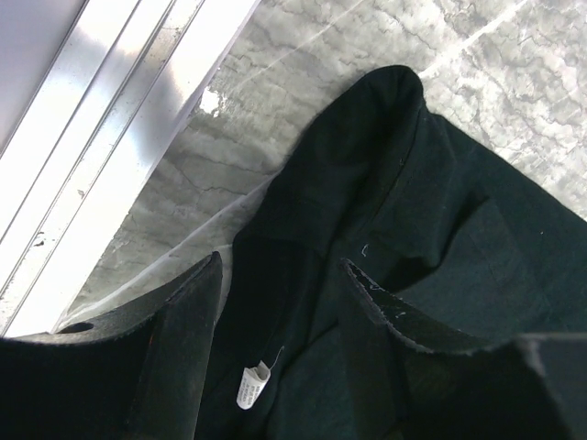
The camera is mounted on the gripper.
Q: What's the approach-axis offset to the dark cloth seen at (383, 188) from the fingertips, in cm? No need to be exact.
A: 3 cm.
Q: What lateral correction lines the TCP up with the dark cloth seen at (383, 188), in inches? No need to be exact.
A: Right: 2 in.
